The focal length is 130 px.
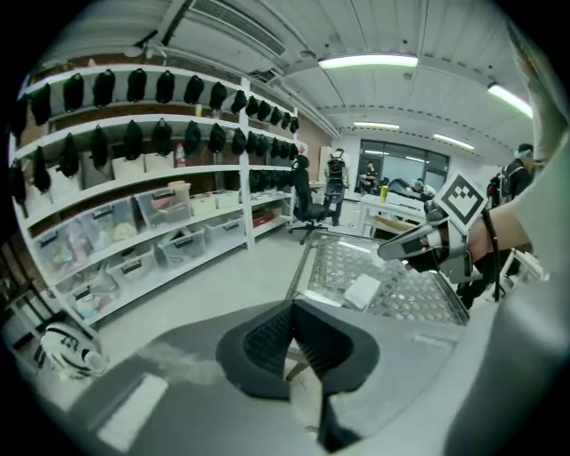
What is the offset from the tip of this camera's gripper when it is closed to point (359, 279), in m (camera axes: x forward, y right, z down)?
(0.255, 0.205, 0.088)

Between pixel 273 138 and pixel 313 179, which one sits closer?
pixel 273 138

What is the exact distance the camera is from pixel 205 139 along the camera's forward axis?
130.4 centimetres

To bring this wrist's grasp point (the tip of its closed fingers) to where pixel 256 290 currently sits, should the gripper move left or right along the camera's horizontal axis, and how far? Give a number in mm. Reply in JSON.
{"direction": "left", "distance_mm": 288}

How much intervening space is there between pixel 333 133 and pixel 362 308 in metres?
5.133

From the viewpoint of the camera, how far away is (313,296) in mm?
364

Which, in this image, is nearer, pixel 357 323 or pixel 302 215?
pixel 357 323

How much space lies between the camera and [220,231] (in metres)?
1.266

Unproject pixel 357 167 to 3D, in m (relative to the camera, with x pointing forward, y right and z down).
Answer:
(4.358, 2.544, -2.380)

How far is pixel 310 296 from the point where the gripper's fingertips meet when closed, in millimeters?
290

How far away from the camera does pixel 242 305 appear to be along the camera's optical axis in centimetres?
97.4

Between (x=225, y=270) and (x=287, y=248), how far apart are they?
808 mm

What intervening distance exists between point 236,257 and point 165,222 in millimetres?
869

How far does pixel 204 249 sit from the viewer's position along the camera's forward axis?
47.33 inches

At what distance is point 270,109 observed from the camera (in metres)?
1.194

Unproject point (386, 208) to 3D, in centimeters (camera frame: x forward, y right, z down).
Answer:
(94.7, 80.4, -19.2)

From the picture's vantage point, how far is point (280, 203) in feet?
8.011

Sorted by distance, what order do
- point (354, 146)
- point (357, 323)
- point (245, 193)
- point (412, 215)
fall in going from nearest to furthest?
point (357, 323), point (412, 215), point (245, 193), point (354, 146)

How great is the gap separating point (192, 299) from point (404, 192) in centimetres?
211.0

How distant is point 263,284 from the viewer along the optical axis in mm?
1198

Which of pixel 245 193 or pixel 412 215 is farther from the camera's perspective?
pixel 245 193

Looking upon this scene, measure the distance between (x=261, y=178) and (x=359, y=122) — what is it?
11.210 feet

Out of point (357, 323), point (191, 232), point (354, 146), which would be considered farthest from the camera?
point (354, 146)

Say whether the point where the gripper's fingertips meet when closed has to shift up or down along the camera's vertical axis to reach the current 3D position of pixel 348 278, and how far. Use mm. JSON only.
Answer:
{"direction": "down", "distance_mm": 106}

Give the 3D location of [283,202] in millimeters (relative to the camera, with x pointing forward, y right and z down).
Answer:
(2405, -87, -541)

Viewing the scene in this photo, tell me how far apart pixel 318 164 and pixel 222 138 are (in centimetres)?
374.1

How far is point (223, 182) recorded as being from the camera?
170.8 cm
